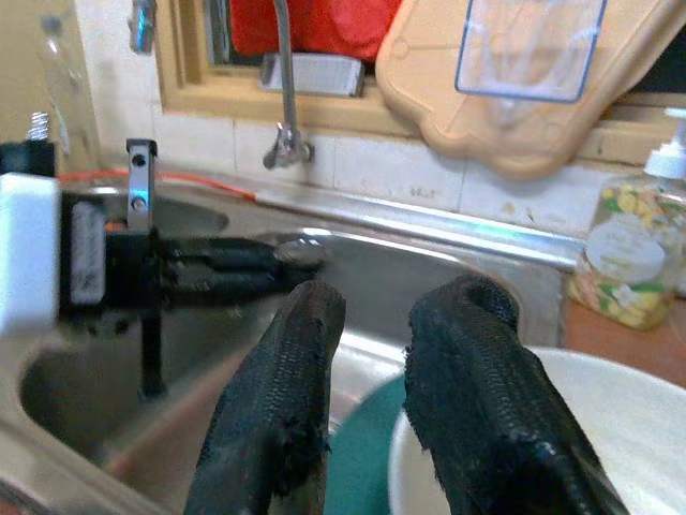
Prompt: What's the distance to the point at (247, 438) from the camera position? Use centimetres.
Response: 5.8cm

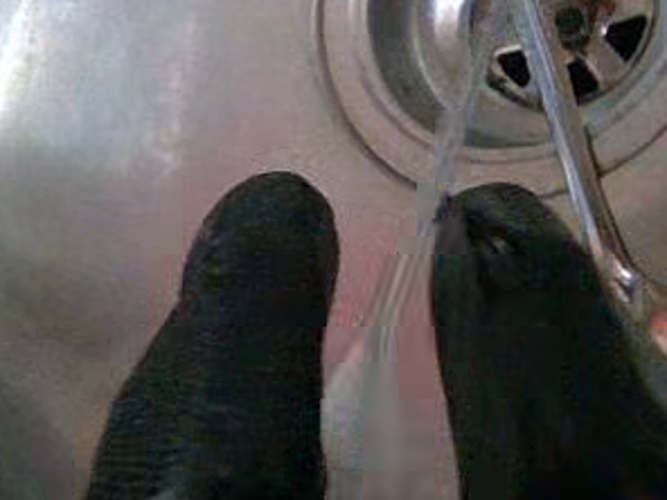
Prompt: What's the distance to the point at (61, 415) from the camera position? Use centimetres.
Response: 24.9cm

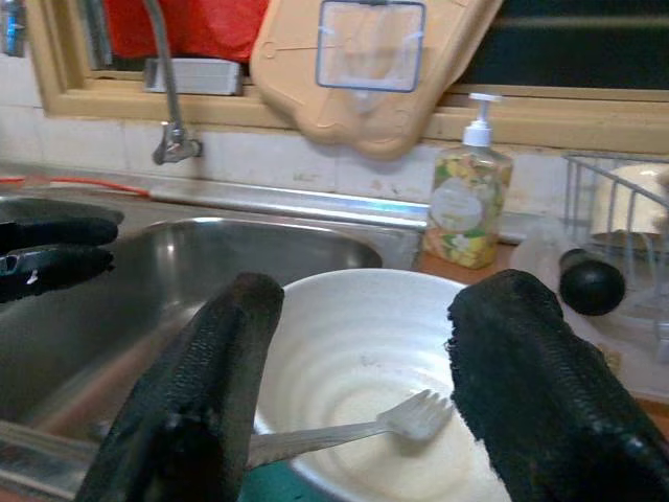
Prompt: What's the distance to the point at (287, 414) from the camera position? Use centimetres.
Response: 20.5cm

